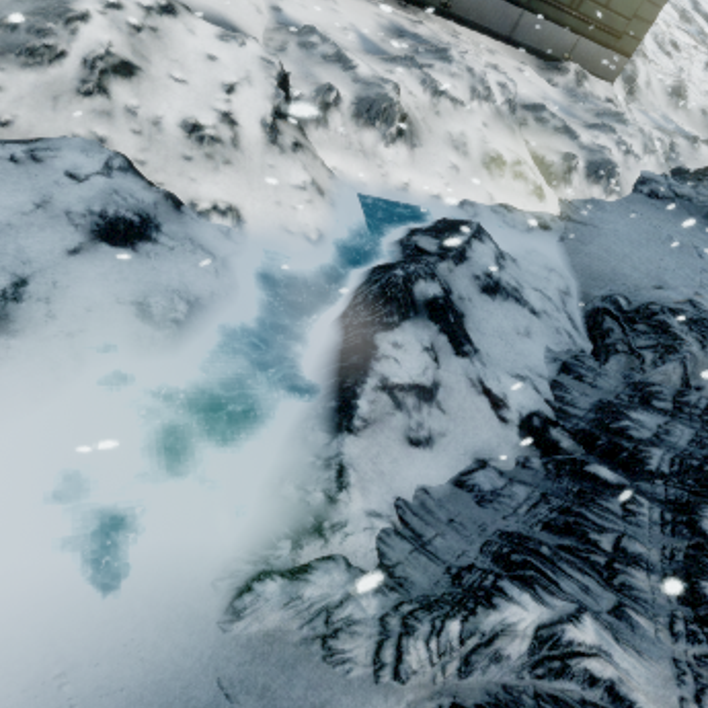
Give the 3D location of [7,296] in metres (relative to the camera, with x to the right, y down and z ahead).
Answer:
(-2.36, -0.45, 4.90)

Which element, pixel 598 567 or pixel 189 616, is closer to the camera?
pixel 189 616

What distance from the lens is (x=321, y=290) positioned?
6.92 m

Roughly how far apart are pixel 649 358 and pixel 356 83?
5270mm

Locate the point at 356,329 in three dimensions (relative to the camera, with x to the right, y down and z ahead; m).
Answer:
(0.04, -0.26, 6.03)

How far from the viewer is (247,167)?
23.2ft

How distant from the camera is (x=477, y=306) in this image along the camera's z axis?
23.6 feet

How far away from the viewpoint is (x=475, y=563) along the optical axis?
4.47 metres

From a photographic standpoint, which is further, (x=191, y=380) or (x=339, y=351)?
(x=339, y=351)

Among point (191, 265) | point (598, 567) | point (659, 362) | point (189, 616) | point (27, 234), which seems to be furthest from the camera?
point (659, 362)

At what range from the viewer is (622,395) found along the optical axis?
654 cm

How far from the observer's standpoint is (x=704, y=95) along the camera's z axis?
20.2 metres

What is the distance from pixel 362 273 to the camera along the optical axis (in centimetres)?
700

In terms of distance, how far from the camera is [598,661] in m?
3.84

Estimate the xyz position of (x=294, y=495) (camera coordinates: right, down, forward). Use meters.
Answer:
(-0.37, 0.92, 4.85)

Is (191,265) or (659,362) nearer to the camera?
(191,265)

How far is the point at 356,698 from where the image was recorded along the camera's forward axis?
3.80 m

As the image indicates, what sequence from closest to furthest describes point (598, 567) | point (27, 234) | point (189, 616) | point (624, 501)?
1. point (189, 616)
2. point (598, 567)
3. point (624, 501)
4. point (27, 234)

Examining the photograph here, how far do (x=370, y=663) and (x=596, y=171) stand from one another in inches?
378

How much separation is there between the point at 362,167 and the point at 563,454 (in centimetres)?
467

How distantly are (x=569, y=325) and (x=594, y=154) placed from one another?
197 inches

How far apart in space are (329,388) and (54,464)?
1.98 metres

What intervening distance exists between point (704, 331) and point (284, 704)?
6.07 metres
